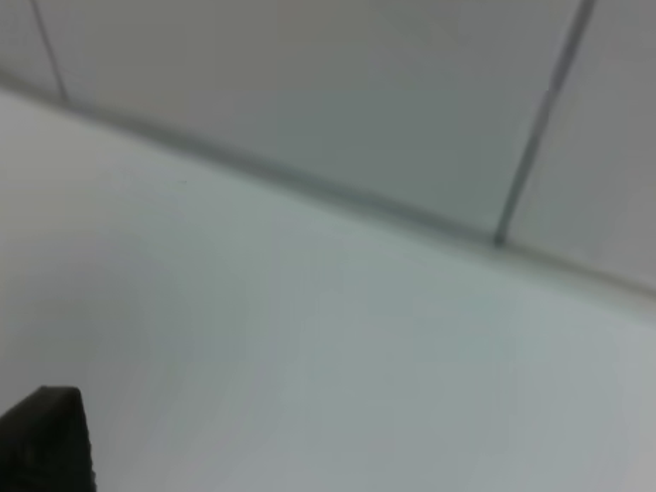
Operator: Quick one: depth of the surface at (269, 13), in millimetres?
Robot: Around 567 mm.
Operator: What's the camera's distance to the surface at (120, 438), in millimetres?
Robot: Around 597 mm.
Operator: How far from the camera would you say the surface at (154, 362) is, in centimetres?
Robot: Around 63.1 cm.
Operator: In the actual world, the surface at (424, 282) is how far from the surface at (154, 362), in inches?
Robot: Around 8.4 in.
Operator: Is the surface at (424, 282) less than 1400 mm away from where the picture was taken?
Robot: Yep.
